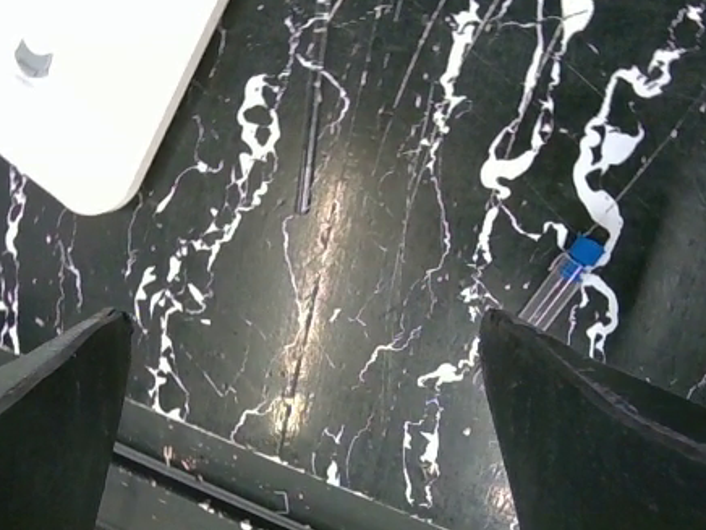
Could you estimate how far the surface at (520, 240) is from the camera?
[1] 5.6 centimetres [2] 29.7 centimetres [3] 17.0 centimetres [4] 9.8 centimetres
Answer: 2
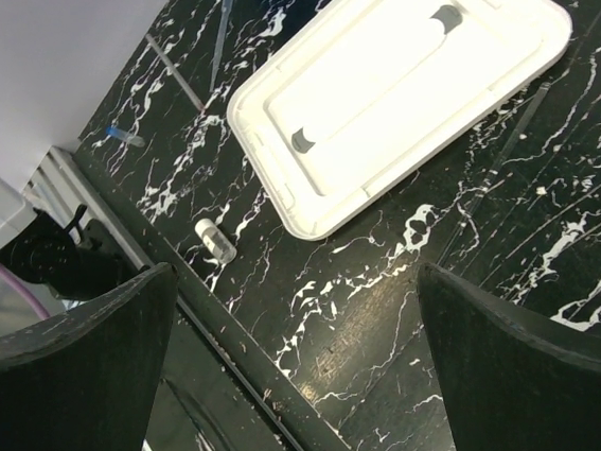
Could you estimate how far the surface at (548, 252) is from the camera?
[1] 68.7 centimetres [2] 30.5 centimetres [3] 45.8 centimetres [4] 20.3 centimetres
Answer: 2
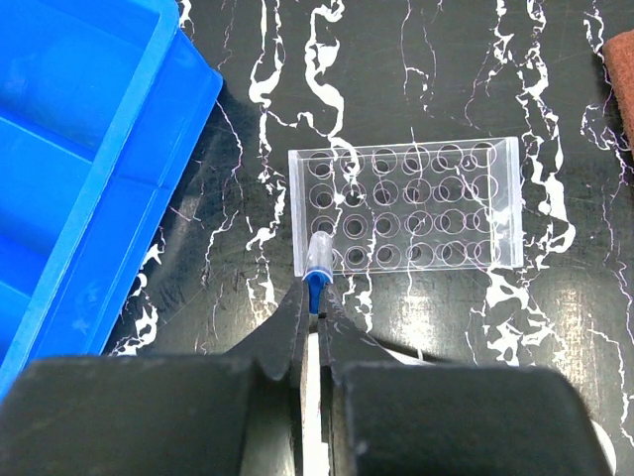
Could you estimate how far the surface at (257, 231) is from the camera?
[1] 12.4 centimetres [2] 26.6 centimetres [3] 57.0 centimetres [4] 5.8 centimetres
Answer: 2
